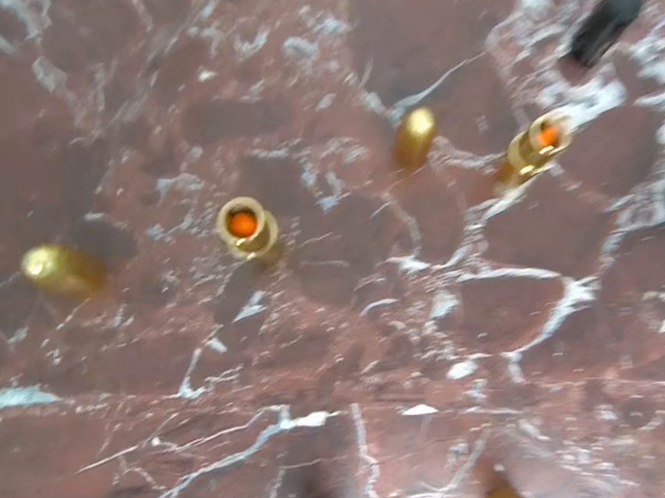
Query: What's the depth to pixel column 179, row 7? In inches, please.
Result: 11.1 inches
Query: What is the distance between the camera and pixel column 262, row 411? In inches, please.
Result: 9.9 inches
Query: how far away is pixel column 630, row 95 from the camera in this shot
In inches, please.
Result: 10.7 inches
